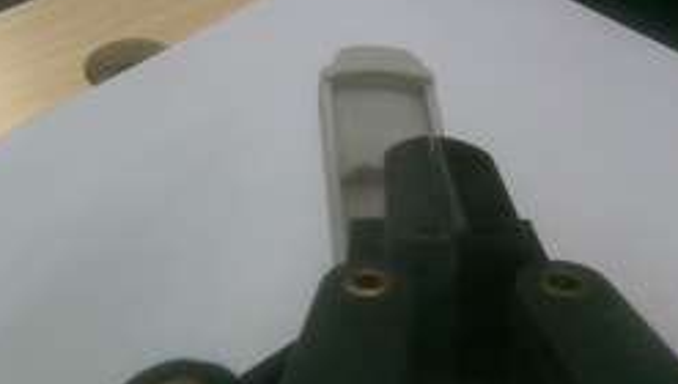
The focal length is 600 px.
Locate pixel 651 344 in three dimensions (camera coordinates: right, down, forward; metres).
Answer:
(0.033, 0.016, 0.062)

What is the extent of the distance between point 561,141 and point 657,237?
70 mm

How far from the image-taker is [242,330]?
0.746ft

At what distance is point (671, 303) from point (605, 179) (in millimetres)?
72

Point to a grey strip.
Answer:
[377, 113]

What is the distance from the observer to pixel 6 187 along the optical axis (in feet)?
0.82

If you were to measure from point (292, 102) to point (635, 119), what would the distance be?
20.3 cm

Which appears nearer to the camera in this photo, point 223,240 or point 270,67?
point 223,240

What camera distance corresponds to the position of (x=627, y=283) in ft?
0.87

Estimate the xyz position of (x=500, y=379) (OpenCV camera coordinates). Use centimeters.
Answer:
(2.3, 2.6, 8.4)

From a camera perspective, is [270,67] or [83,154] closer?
[83,154]

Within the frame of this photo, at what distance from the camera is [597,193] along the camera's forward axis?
0.30m

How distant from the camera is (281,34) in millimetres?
341

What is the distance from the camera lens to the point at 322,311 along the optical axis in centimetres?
6.9

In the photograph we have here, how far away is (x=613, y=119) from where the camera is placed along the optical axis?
1.113ft

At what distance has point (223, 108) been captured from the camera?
297 millimetres

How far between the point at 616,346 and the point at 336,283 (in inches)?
1.26
